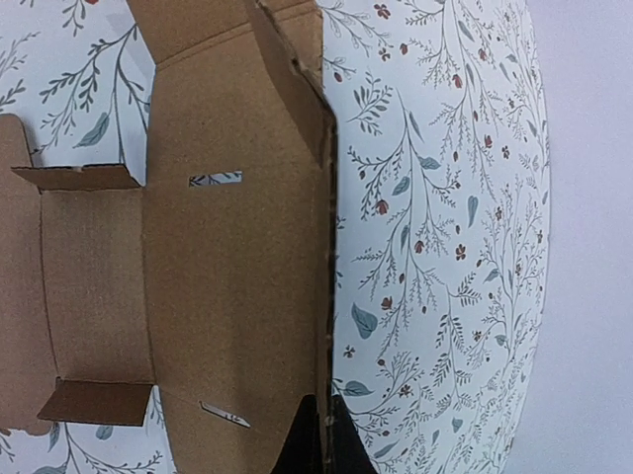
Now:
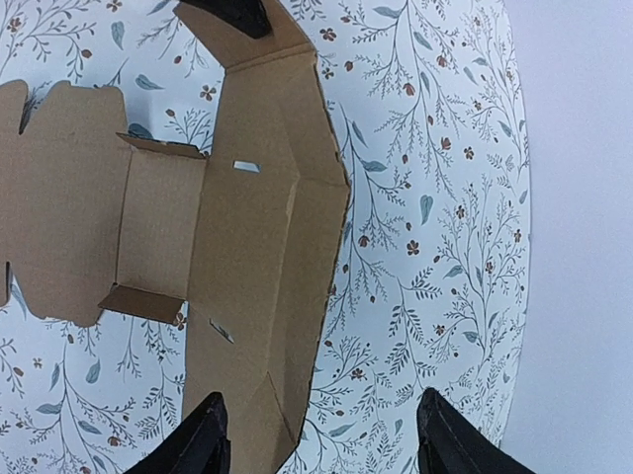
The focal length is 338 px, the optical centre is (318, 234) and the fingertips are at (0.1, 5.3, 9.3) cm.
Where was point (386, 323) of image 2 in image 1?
[434, 334]
